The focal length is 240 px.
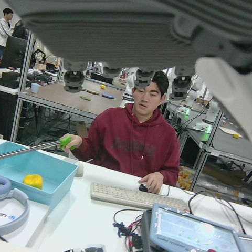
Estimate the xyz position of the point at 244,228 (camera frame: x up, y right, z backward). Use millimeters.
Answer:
(-462, 535, -1101)

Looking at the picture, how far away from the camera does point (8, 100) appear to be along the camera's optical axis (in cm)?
234.7

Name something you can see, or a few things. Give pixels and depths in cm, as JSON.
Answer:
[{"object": "seated person", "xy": [134, 142], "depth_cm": 138.7}]

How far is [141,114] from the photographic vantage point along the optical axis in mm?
1377

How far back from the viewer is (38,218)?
2.250 feet

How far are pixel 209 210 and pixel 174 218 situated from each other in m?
0.422

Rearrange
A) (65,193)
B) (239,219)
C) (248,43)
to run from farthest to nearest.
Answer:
1. (239,219)
2. (65,193)
3. (248,43)

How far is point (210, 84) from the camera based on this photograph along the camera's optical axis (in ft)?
0.293

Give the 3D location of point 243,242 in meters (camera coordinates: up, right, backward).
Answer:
(-0.447, 0.450, -0.938)

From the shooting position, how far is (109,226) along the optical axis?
830mm

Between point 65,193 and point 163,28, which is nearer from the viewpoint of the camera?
point 163,28

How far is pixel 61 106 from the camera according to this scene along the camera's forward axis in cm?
221.3

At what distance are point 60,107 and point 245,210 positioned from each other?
165.8cm

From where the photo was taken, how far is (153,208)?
852 millimetres

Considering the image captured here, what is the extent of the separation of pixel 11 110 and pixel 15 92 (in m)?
0.239

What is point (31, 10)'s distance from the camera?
7.9 cm

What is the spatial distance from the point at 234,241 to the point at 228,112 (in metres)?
0.871
